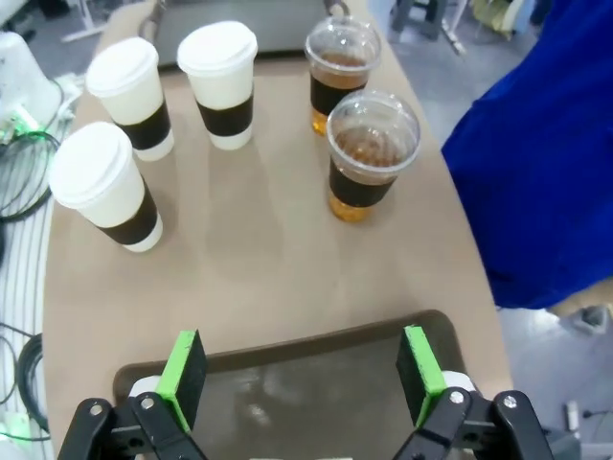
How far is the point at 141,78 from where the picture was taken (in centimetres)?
31.6

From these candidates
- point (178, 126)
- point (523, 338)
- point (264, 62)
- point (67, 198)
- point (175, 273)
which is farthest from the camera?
point (523, 338)

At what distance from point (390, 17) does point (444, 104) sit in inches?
34.36

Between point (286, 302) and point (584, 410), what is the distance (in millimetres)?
1806

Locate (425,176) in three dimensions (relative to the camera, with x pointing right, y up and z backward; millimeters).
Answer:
(172, 92, -478)

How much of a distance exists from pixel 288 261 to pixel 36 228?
540 mm

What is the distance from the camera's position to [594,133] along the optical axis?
0.283m

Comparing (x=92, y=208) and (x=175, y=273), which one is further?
(x=175, y=273)

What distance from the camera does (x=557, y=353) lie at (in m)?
1.295

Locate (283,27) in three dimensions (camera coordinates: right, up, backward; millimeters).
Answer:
(-47, 414, -589)

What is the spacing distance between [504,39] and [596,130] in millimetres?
2696

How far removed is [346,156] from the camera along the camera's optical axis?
0.997ft

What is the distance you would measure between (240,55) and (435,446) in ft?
1.202

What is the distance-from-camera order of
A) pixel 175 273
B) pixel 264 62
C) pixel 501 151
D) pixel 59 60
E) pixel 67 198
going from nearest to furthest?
pixel 67 198
pixel 175 273
pixel 501 151
pixel 264 62
pixel 59 60

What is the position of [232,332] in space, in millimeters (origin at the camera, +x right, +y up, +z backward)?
(-84, -103, -375)

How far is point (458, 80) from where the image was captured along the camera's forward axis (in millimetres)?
1837

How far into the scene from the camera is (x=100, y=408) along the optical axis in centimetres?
8.1

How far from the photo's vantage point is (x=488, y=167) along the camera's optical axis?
0.474m

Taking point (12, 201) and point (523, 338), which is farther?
point (523, 338)

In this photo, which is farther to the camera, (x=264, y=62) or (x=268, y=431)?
(x=264, y=62)

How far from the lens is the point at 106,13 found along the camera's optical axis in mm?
1808

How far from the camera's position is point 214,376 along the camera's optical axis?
1.154 feet

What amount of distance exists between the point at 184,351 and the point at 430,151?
1.573 ft
